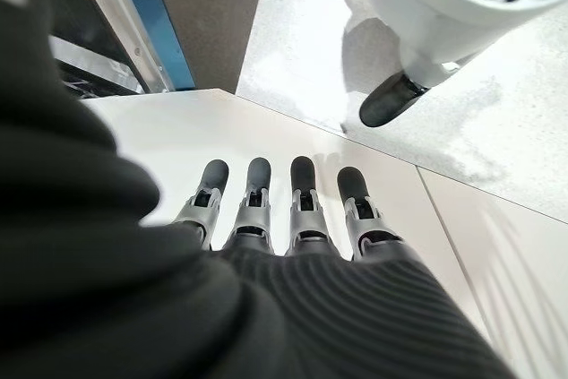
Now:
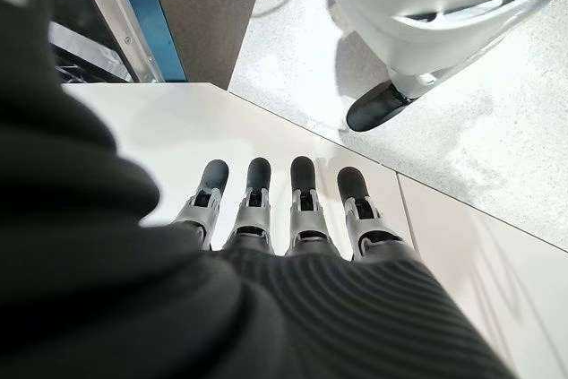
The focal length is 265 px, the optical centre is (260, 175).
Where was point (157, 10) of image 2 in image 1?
[164, 19]
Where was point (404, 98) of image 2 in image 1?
[419, 88]
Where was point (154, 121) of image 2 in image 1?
[170, 130]
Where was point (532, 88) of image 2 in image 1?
[548, 70]
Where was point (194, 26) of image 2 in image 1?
[198, 33]
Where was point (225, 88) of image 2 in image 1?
[233, 92]
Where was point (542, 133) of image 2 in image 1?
[561, 115]
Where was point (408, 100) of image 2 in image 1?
[423, 90]
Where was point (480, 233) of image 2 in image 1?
[511, 222]
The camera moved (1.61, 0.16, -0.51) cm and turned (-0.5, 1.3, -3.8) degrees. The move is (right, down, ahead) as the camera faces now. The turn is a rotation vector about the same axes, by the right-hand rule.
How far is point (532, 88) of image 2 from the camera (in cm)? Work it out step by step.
Same point in image 1: (548, 70)
Lens distortion: too large to triangulate
Estimated depth ≈ 41.3 cm
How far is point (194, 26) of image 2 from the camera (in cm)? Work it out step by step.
Same point in image 1: (198, 33)
Lens distortion: small
Corrected for the turn = (198, 33) rotated by (0.5, -1.3, 3.8) degrees = (201, 25)
Parallax in x = 201 - 194 = 7 px, too small to triangulate
Estimated depth ≈ 58.5 cm
